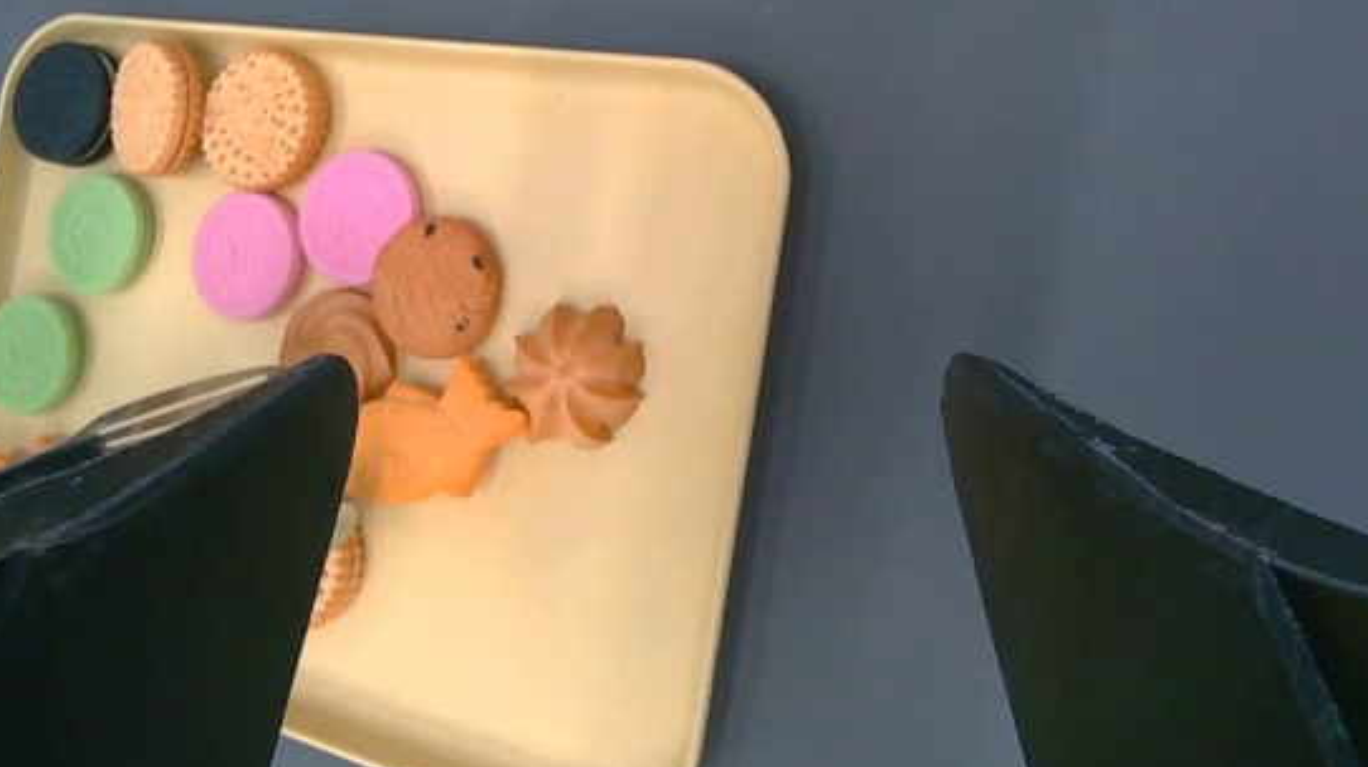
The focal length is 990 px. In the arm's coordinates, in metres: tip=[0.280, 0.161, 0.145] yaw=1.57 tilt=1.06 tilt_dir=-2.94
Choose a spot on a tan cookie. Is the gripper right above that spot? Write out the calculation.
Tan cookie: at (263, 127)
Where the gripper would land: (817, 384)
Gap right in the picture ≈ -0.181 m
Gap up in the picture ≈ 0.084 m
Picture right, in the arm's axes = (cos(yaw), sin(yaw)) = (cos(1.57), sin(1.57)) = (0.001, 1.000)
Picture up, in the arm's axes = (-sin(yaw), cos(yaw)) = (-1.000, 0.001)
Move = gap right × picture right + gap up × picture up = -0.181 × (0.001, 1.000) + 0.084 × (-1.000, 0.001) = (-0.084, -0.181) m
Target = tip + move = (0.280, 0.161) + (-0.084, -0.181) = (0.196, -0.020) m
Length of the move = √((-0.084)² + (-0.181)²) = 0.200 m
Lined up (within 0.02 m)? 0.200 ≥ 0.02, so no
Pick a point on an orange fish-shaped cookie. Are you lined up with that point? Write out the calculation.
Orange fish-shaped cookie: at (422, 442)
Where the gripper would land: (817, 384)
Gap right in the picture ≈ -0.118 m
Gap up in the picture ≈ -0.018 m
Picture right, in the arm's axes = (cos(yaw), sin(yaw)) = (cos(1.57), sin(1.57)) = (0.001, 1.000)
Picture up, in the arm's axes = (-sin(yaw), cos(yaw)) = (-1.000, 0.001)
Move = gap right × picture right + gap up × picture up = -0.118 × (0.001, 1.000) + (-0.018) × (-1.000, 0.001) = (0.018, -0.118) m
Target = tip + move = (0.280, 0.161) + (0.018, -0.118) = (0.298, 0.043) m
Length of the move = √(0.018² + (-0.118)²) = 0.119 m
Lined up (within 0.02 m)? 0.119 ≥ 0.02, so no
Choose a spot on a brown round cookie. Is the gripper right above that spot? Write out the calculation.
Brown round cookie: at (437, 273)
Where the gripper would land: (817, 384)
Gap right in the picture ≈ -0.113 m
Gap up in the picture ≈ 0.033 m
Picture right, in the arm's axes = (cos(yaw), sin(yaw)) = (cos(1.57), sin(1.57)) = (0.001, 1.000)
Picture up, in the arm's axes = (-sin(yaw), cos(yaw)) = (-1.000, 0.001)
Move = gap right × picture right + gap up × picture up = -0.113 × (0.001, 1.000) + 0.033 × (-1.000, 0.001) = (-0.033, -0.113) m
Target = tip + move = (0.280, 0.161) + (-0.033, -0.113) = (0.247, 0.048) m
Length of the move = √((-0.033)² + (-0.113)²) = 0.118 m
Lined up (within 0.02 m)? 0.118 ≥ 0.02, so no
